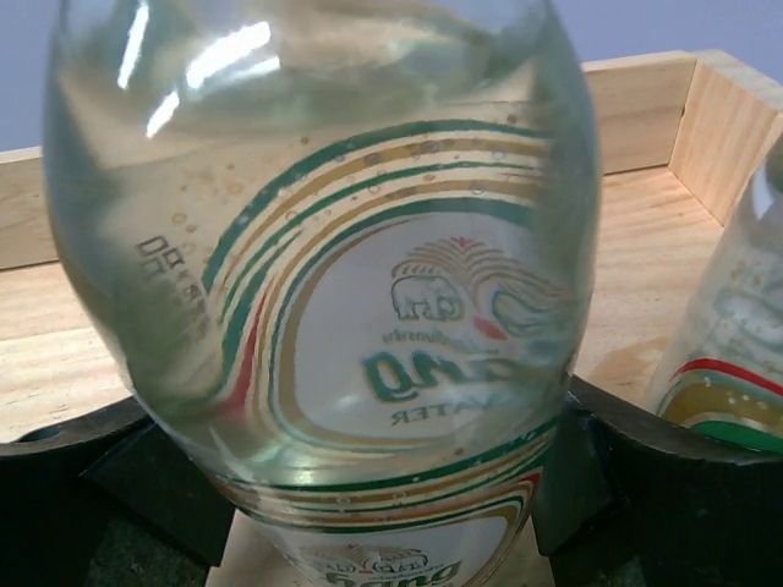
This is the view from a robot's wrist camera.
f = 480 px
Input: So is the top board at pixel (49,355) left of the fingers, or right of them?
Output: Left
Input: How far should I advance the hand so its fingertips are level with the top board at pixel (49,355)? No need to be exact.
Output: 2 centimetres
